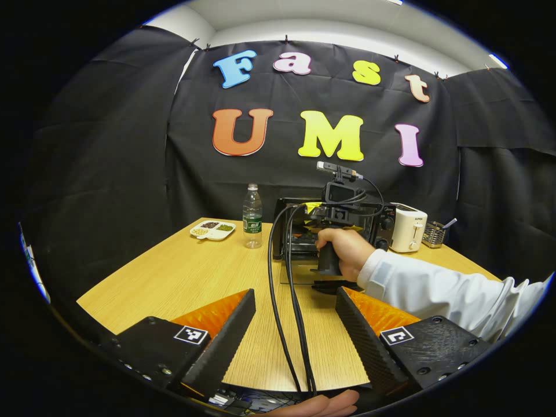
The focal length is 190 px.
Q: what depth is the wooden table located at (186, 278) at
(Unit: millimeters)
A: 359 mm
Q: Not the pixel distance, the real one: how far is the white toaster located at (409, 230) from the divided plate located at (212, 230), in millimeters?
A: 659 mm
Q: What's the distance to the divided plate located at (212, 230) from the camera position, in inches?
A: 24.8 in
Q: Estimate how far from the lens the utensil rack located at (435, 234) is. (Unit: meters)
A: 0.476 m
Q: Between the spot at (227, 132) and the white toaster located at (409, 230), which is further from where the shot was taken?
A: the spot at (227, 132)
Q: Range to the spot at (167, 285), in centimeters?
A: 31.7 cm
